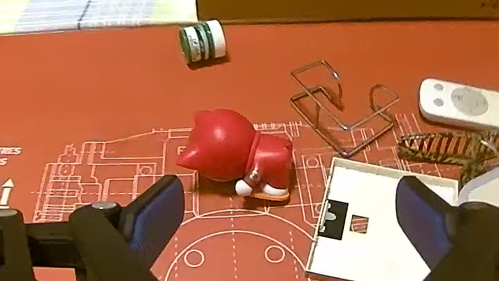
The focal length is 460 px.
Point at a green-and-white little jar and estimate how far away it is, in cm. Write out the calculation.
Position in the image: (201, 43)
Edges: (181, 46), (224, 36)
Size in the image = sqrt((224 - 181)**2 + (46 - 36)**2) = 44 px
Physical size ~ 3.6 cm
Distance from the camera = focal length * physical size / size in the image = 460 * 3.6 / 44 = 37.6 cm
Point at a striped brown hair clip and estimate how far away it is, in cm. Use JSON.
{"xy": [450, 146], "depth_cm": 31.8}
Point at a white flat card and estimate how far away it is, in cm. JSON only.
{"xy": [377, 234], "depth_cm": 26.4}
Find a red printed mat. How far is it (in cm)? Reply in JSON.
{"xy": [60, 112], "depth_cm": 32.3}
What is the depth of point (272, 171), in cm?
26.8
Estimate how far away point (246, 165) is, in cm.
26.8
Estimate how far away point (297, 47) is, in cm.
40.0
